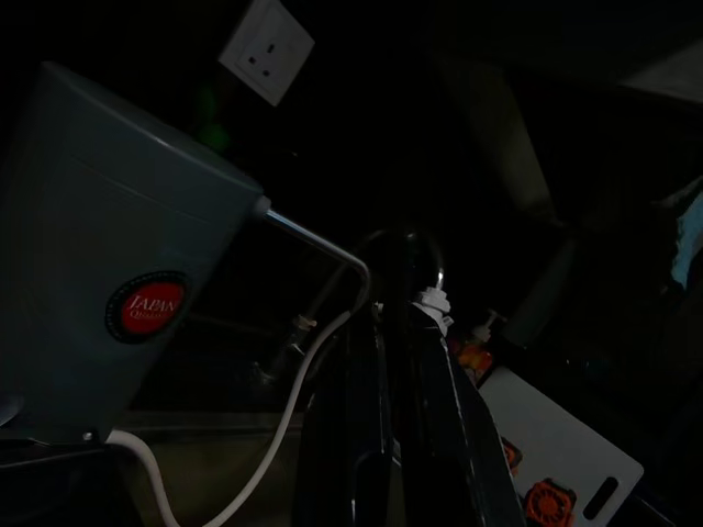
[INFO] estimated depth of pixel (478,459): 0.064 m.
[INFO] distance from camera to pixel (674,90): 0.368 m.
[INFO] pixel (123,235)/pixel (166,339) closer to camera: Pixel (123,235).
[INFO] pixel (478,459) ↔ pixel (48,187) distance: 0.216 m.
